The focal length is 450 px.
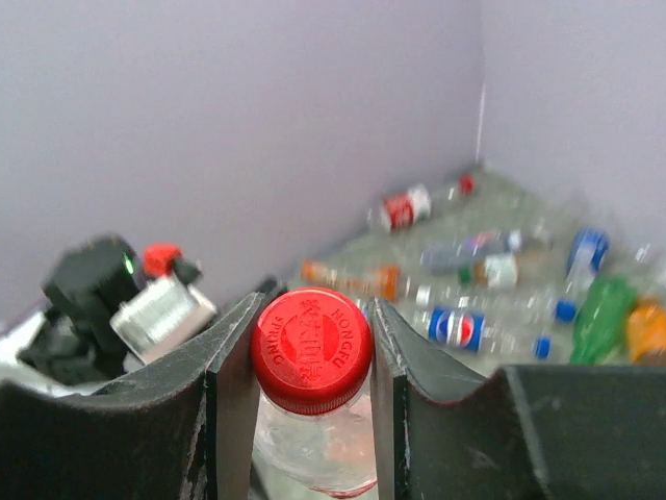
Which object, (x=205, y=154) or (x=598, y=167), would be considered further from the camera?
(x=598, y=167)

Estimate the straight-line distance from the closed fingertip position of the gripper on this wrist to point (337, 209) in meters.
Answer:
0.76

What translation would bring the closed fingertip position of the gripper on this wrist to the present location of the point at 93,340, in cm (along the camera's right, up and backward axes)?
(-19.2, -5.6, -22.1)

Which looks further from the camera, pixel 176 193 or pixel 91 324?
pixel 176 193

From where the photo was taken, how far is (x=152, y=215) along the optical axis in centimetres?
71.1

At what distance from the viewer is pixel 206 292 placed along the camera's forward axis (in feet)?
2.78

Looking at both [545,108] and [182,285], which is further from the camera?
[545,108]

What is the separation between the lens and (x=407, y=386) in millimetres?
76

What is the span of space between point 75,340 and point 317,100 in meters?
0.53

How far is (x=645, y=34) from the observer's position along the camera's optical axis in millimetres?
594

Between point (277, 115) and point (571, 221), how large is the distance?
1.775 ft

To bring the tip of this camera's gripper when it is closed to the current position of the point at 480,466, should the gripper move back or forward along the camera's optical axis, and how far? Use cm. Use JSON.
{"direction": "back", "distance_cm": 10.1}

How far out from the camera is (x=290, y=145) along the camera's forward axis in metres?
0.77

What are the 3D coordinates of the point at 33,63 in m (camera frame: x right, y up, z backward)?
(-0.358, 0.224, -0.537)

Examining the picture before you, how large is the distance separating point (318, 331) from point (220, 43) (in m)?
0.62

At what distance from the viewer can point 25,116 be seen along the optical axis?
560 millimetres

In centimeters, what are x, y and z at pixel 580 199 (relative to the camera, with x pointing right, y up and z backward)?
(45.0, 9.2, -81.4)

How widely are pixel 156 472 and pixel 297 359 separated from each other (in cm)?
5.7

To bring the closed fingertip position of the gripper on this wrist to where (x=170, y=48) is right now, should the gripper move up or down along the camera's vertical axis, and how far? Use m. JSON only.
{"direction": "up", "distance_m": 0.287}

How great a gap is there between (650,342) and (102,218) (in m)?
0.79

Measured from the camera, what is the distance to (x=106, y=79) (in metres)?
0.58

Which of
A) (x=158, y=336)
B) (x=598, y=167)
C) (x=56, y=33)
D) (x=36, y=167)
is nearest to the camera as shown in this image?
(x=158, y=336)

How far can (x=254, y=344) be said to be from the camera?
120mm

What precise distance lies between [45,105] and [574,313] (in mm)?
781

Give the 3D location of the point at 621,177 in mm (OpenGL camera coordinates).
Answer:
(471, 118, -727)

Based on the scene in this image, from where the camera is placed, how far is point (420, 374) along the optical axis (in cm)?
8.0

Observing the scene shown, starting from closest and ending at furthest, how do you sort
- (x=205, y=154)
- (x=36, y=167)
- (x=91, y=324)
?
(x=91, y=324) < (x=36, y=167) < (x=205, y=154)
